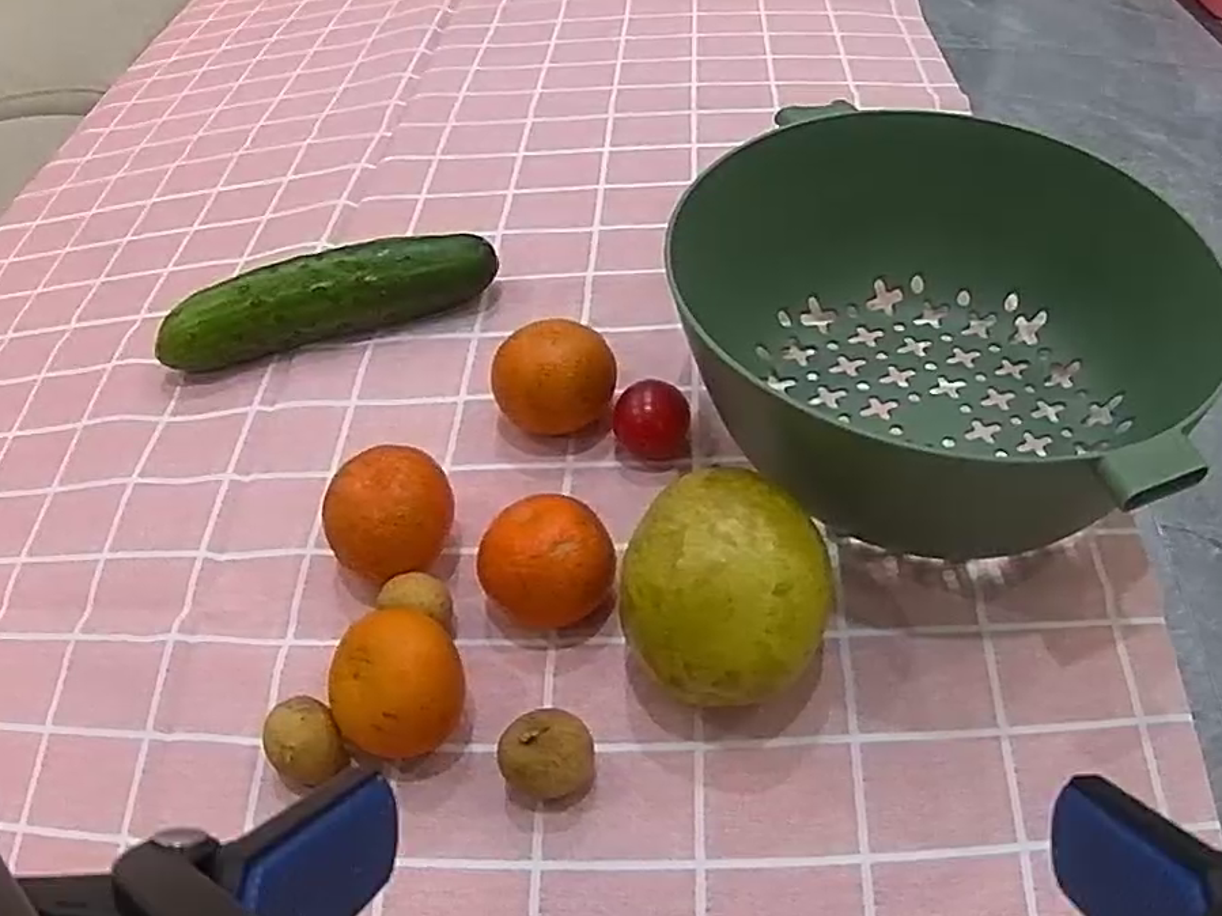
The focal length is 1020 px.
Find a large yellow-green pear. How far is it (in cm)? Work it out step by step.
Location: (726, 587)
Edges: (727, 468), (727, 708)
Size in the image = 708 - 468 = 240 px
Physical size ≈ 6.9 cm
Depth = focal length · physical size / size in the image = 1020 · 6.9 / 240 = 29.3 cm
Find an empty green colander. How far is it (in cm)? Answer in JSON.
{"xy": [730, 279], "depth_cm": 38.2}
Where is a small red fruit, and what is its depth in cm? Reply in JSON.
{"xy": [651, 417], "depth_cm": 36.5}
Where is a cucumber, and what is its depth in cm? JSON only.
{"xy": [329, 302], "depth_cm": 40.5}
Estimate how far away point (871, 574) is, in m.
0.345
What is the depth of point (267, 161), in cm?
53.5
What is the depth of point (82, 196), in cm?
53.4
